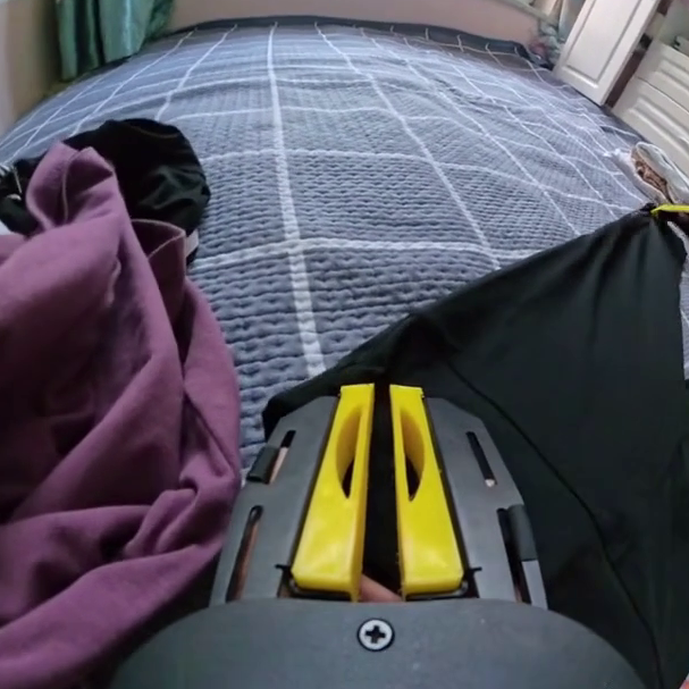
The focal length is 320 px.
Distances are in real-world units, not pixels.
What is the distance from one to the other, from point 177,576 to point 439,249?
274 millimetres

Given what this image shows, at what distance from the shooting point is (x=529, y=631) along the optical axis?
0.113 feet

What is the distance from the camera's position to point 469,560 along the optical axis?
0.055 m

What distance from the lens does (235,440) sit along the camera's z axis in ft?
0.393

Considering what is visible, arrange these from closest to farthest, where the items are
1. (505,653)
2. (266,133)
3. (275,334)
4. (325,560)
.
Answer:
(505,653) < (325,560) < (275,334) < (266,133)

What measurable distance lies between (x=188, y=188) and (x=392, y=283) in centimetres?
17.8

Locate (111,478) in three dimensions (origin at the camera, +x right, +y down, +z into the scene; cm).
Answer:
(-7.9, 4.1, 8.5)

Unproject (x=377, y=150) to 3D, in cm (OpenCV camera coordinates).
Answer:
(3.3, -22.9, 34.2)

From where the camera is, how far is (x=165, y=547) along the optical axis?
81 mm

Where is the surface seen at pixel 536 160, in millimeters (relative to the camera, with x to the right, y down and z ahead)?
(316, -331, 445)

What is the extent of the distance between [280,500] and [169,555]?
4.8cm

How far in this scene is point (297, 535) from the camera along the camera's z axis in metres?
0.065

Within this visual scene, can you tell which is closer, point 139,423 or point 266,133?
point 139,423

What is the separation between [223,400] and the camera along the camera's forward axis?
13.0 centimetres

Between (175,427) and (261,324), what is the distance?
0.315 ft

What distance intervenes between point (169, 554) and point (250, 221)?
0.765 feet

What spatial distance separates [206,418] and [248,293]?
108mm

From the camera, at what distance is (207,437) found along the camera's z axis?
0.116m

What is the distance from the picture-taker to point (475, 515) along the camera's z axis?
6.6 cm

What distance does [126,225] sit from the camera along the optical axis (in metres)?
0.141

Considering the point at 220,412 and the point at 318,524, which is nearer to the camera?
the point at 318,524

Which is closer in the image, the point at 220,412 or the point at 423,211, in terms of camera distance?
the point at 220,412

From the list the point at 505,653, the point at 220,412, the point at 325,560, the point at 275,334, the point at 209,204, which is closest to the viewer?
the point at 505,653
